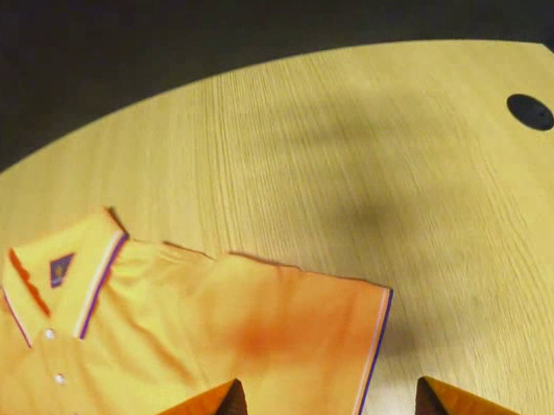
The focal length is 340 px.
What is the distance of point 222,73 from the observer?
0.334 metres

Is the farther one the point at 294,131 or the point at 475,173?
the point at 294,131

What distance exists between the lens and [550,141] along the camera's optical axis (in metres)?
0.219

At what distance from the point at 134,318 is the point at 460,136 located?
1.003 ft

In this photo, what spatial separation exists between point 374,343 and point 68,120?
1.359 ft

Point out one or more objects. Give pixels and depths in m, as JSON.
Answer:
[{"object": "spread-out sleeve", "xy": [330, 354], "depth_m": 0.185}, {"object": "shirt", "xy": [173, 333], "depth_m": 0.214}, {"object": "wooden table", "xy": [486, 260], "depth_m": 0.189}]

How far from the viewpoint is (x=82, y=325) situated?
0.226 meters

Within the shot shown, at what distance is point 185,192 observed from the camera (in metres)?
0.271

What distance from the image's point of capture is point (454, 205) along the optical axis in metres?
0.213

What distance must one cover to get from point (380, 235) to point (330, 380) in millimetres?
113

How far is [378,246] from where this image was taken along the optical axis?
0.212 meters

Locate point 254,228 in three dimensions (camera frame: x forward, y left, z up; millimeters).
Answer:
(240, 17, -17)

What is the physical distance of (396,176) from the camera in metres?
0.234

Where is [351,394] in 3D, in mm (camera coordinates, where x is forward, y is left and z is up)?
(169, -42, -128)

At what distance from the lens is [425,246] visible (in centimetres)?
20.4

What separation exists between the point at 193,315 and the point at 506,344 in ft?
0.701

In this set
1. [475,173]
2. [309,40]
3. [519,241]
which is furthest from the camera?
[309,40]

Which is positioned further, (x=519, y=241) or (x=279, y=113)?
(x=279, y=113)
